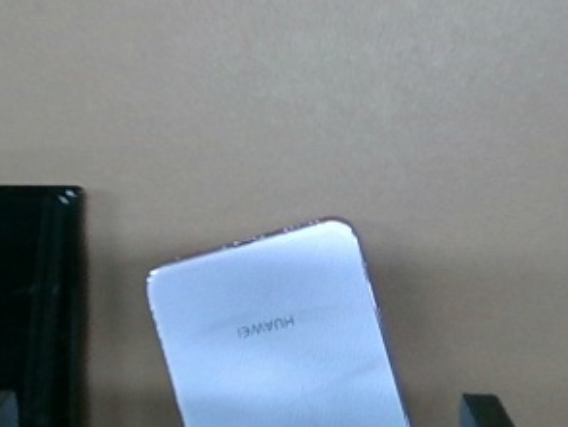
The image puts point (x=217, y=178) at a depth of 0.27 m.
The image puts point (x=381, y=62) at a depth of 0.26 m.
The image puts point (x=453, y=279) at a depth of 0.27 m.
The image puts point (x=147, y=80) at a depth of 0.26 m.
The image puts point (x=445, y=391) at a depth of 0.27 m.
